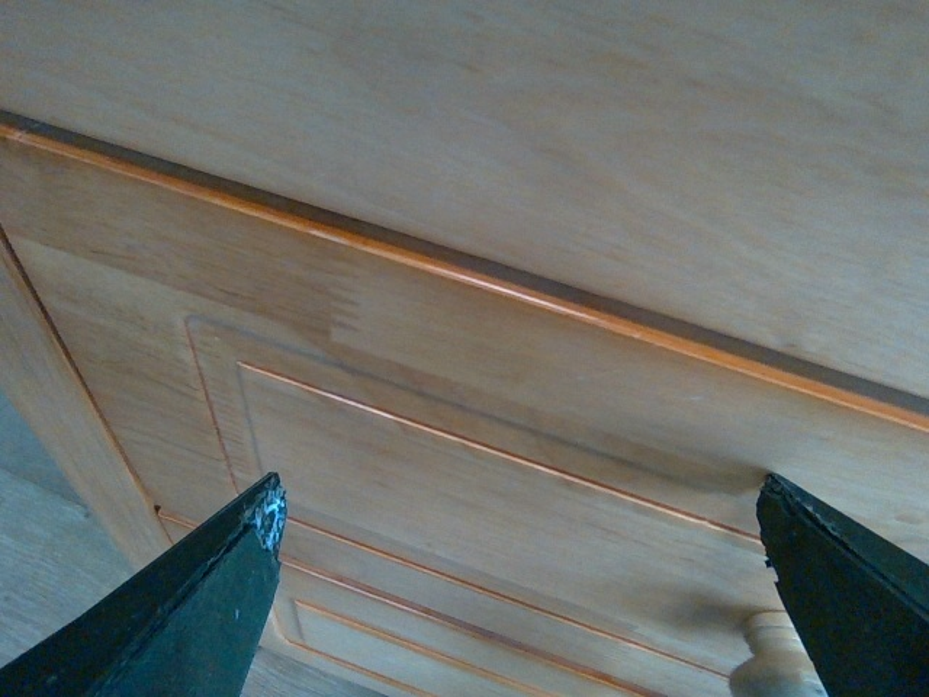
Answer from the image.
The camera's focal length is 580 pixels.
In the end effector's own frame, reaching the knob at pixel <770, 670> takes a move of 2.1 in to the right, 1.7 in down and 0.3 in back.
